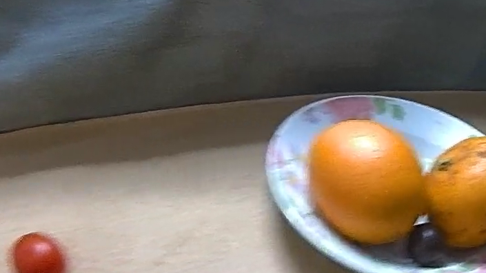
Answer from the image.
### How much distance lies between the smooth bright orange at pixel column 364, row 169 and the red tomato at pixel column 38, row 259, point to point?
176 millimetres or so.

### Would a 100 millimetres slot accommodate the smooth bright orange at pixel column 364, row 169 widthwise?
yep

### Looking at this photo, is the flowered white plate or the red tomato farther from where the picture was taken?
The flowered white plate is the farther one.

